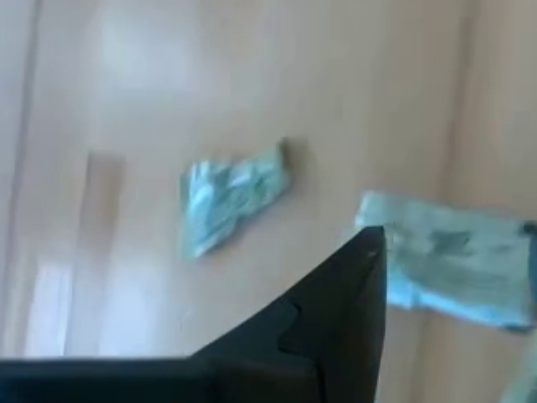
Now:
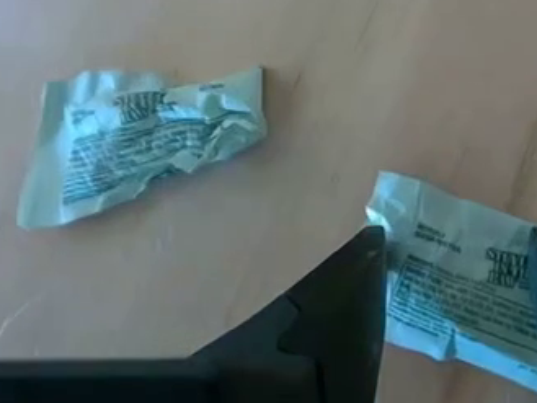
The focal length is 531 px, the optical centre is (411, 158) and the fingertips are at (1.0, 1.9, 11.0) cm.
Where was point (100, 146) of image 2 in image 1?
[206, 207]
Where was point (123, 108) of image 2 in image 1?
[212, 183]
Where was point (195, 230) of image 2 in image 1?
[265, 248]
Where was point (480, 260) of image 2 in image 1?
[428, 239]
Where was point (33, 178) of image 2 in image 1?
[181, 233]
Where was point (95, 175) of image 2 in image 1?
[207, 225]
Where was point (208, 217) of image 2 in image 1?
[270, 239]
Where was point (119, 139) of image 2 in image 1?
[214, 202]
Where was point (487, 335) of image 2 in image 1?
[437, 288]
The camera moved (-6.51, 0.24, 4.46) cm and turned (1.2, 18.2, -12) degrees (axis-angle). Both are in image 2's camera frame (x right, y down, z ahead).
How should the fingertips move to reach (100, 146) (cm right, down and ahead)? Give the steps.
Match in image 1: (206, 207)
Lens distortion: small
Corrected for the turn = (206, 207) rotated by (-1.2, -18.2, 12) degrees = (-32, 156)
Disparity in x = -32 - 100 = -132 px
Pixels from centre = -32 - 411 = -443 px
Depth = (focal length * move right - pixels from centre * move ahead) / disparity = (531 * (-6.51) - (-443) * 4.46) / (-132) = (-3456.81 - (-1975.78)) / (-132) = -1481.03 / (-132) = 11.2 cm
Right of the camera = (x - centre x) * depth / focal length = (100 - 411) * 11.2 / 531 = -6.6 cm
Down from the camera = (y - centre y) * depth / focal length = (146 - 158) * 11.2 / 531 = -0.3 cm
Offset = (right, down, depth) - fingertips = (-6.6, -0.3, 11.2) - (1.0, 1.9, 11.0) = (-7.6, -2.2, 0.2) cm
Would the fingertips close on that exact spot? no
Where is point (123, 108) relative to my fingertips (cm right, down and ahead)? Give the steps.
Match in image 1: (212, 183)
Lens distortion: small
Corrected for the turn = (212, 183) rotated by (-1.2, -18.2, 12) degrees = (-16, 130)
Disparity in x = -16 - 123 = -139 px
Pixels from centre = -16 - 411 = -427 px
Depth = (focal length * move right - pixels from centre * move ahead) / disparity = (531 * (-6.51) - (-427) * 4.46) / (-139) = (-3456.81 - (-1904.42)) / (-139) = -1552.39 / (-139) = 11.2 cm
Right of the camera = (x - centre x) * depth / focal length = (123 - 411) * 11.2 / 531 = -6.1 cm
Down from the camera = (y - centre y) * depth / focal length = (108 - 158) * 11.2 / 531 = -1.1 cm
Offset = (right, down, depth) - fingertips = (-6.1, -1.1, 11.2) - (1.0, 1.9, 11.0) = (-7.1, -3.0, 0.2) cm
Would the fingertips close on that exact spot? no
